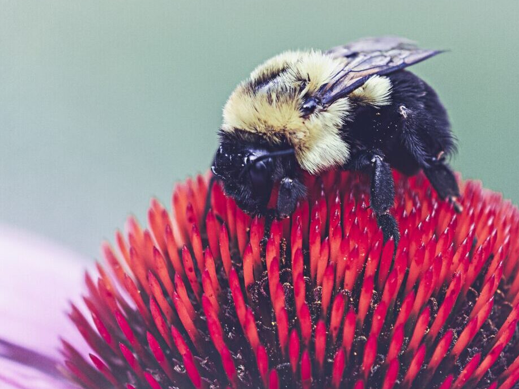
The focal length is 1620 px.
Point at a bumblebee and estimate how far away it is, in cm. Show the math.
Position in the image: (334, 125)
Endpoints: (217, 149), (444, 111)
Size in pixels = √((444 - 217)² + (149 - 111)²) = 230 px
Actual size ≈ 1.5 cm
Distance = focal length · actual size / size in pixels = 1620 · 1.5 / 230 = 10.6 cm
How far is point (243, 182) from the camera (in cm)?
10.1
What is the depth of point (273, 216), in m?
0.100
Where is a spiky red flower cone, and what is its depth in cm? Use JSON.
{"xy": [344, 337], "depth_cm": 9.4}
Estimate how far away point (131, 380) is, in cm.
10.1
